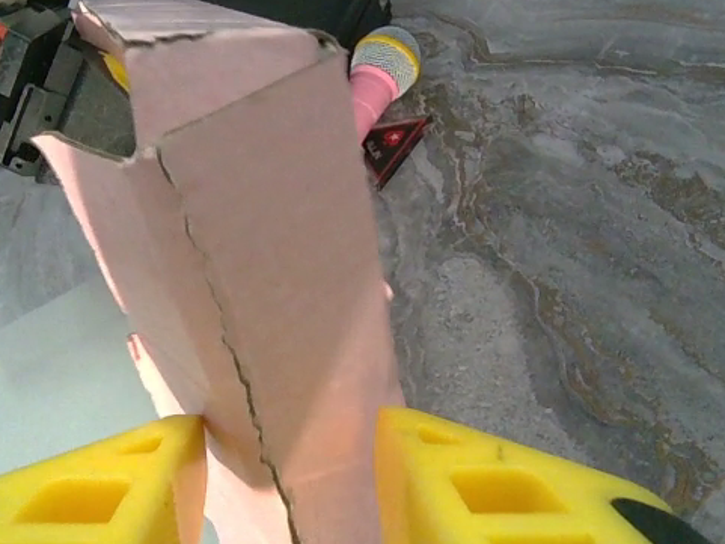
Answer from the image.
How much approach distance remains between the fingertips and the microphone, in centimeters? Return JSON.
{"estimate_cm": 36.3}
Where's the microphone relative to the claw, left or right? Return JSON.
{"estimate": "right"}
